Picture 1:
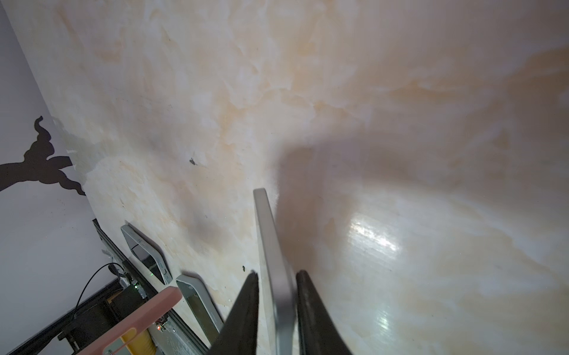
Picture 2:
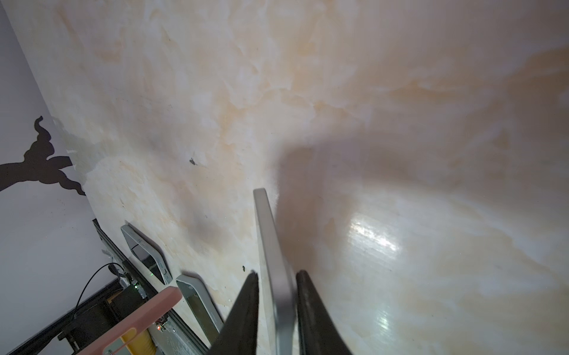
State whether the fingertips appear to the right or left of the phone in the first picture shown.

Right

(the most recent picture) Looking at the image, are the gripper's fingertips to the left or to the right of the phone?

Right

